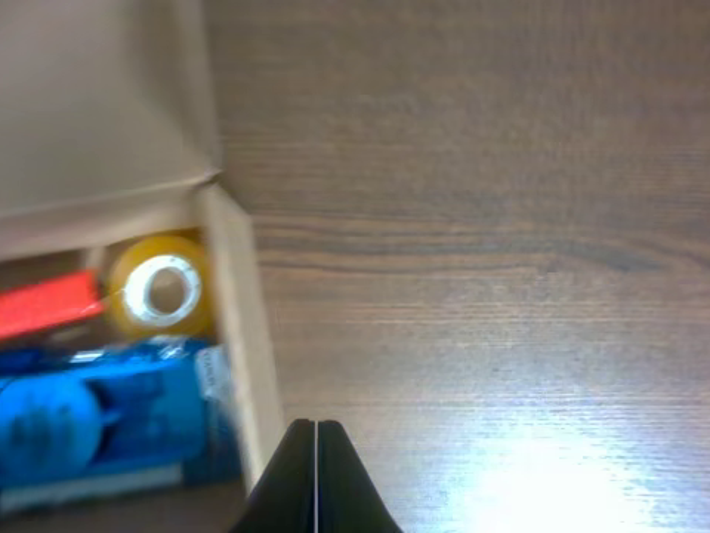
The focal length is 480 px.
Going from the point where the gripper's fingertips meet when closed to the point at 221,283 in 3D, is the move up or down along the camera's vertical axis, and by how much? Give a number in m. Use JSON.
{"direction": "up", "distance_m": 0.029}

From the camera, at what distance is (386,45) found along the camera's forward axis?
26.6 cm

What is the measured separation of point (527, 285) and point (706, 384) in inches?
4.56

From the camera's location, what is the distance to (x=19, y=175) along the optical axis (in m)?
0.153

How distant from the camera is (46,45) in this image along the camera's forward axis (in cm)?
16.5

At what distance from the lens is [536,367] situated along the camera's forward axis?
27.2 cm

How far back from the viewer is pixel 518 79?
0.895 feet

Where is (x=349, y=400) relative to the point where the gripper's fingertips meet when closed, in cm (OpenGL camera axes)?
(0.4, -3.8, -16.7)

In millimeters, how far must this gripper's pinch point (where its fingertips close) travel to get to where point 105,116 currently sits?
134

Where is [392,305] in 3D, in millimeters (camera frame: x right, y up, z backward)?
(20, -21, -264)

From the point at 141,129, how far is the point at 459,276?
0.178 m

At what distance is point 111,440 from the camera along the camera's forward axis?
22.5 centimetres

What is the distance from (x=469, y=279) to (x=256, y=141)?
0.454 ft

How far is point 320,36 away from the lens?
0.859 ft

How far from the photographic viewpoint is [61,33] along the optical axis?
0.167 metres

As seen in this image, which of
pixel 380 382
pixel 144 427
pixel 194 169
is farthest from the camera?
pixel 380 382

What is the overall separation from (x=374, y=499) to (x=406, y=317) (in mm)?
203

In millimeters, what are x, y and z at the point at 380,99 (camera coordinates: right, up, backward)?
(14, 91, -265)

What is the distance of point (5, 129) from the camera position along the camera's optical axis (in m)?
0.156

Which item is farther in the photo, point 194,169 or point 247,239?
point 247,239

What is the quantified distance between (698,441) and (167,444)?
0.947 feet

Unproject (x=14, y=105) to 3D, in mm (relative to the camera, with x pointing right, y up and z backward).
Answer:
(-120, 56, -158)

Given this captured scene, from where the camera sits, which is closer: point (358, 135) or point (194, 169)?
point (194, 169)

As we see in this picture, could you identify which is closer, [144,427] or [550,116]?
[144,427]

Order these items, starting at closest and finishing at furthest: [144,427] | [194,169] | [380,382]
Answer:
1. [194,169]
2. [144,427]
3. [380,382]

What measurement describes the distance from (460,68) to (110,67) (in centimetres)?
18.4

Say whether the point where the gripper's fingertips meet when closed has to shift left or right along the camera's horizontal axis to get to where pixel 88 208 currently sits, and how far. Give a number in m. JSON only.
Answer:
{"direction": "left", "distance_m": 0.085}
